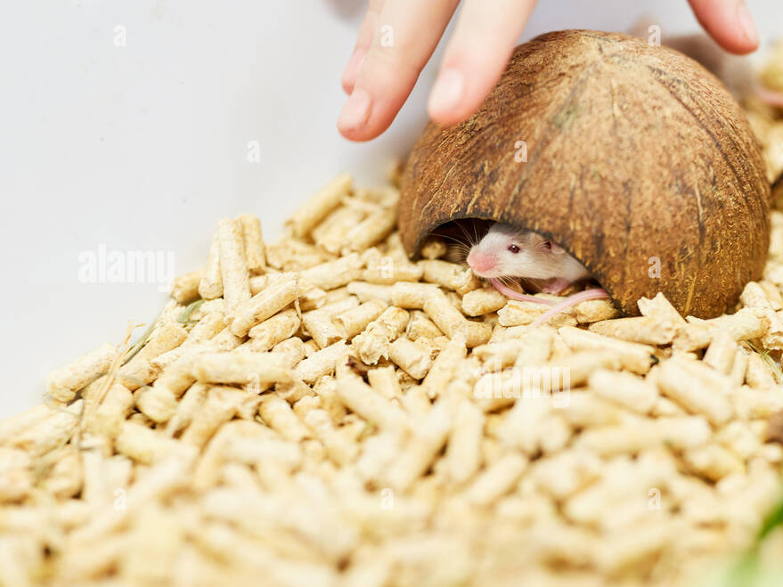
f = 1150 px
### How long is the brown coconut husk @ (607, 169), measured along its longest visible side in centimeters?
10.4

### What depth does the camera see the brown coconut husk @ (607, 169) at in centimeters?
33.4

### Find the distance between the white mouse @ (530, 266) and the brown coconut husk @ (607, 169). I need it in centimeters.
4.9

